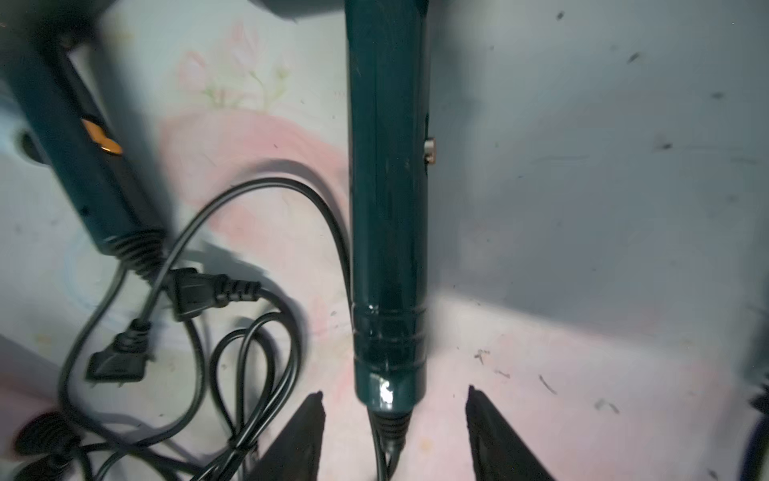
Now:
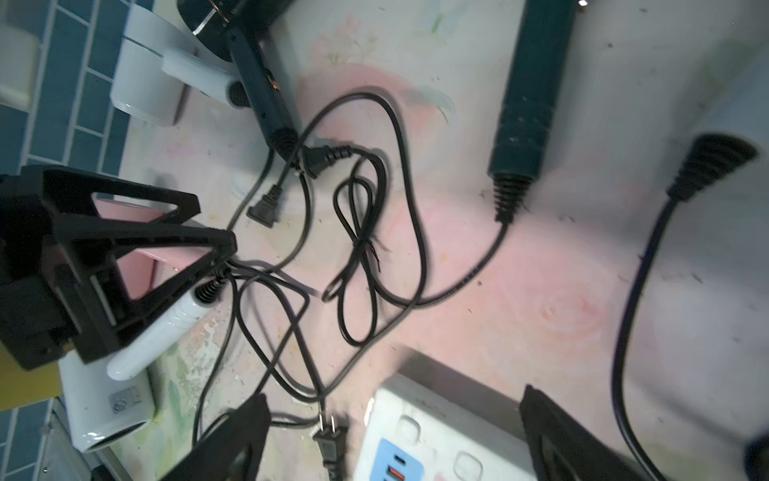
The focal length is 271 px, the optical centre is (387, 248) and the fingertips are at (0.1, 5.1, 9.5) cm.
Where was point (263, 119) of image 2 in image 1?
[87, 217]
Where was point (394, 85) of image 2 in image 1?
[324, 159]
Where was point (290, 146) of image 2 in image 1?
[155, 257]
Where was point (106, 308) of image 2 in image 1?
out of view
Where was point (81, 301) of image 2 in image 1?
out of view
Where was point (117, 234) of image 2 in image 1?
out of view
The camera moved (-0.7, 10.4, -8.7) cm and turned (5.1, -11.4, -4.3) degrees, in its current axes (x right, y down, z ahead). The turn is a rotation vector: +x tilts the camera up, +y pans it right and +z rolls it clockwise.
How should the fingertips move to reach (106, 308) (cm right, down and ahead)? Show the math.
In image 1: out of view, so can't triangulate
Estimated depth ≈ 13.2 cm
Right of the camera ≈ -13.8 cm
Down from the camera ≈ 2.7 cm
Offset = (right, down, depth) - fingertips = (-13.8, 2.7, 13.2) - (0.1, 5.1, 9.5) = (-13.9, -2.4, 3.7) cm
Would closing now pinch that exact spot? no
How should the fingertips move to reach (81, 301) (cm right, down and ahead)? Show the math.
In image 1: out of view, so can't triangulate
Estimated depth ≈ 12.2 cm
Right of the camera ≈ -13.8 cm
Down from the camera ≈ 2.2 cm
Offset = (right, down, depth) - fingertips = (-13.8, 2.2, 12.2) - (0.1, 5.1, 9.5) = (-13.9, -2.9, 2.7) cm
Would closing now pinch that exact spot? no
